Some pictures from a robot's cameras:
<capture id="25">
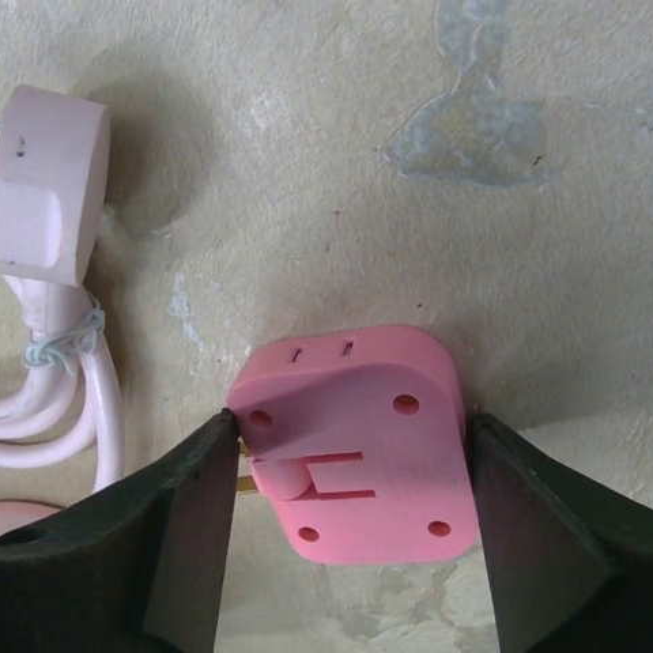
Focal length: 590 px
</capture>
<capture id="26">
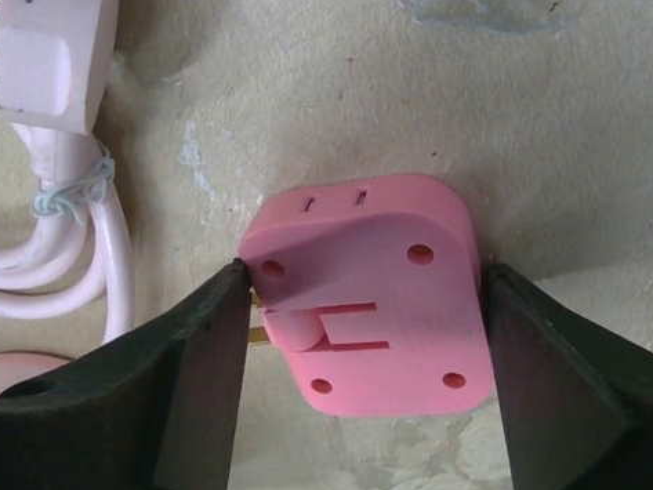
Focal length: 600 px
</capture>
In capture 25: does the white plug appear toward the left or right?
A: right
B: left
B
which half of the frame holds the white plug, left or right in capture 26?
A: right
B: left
B
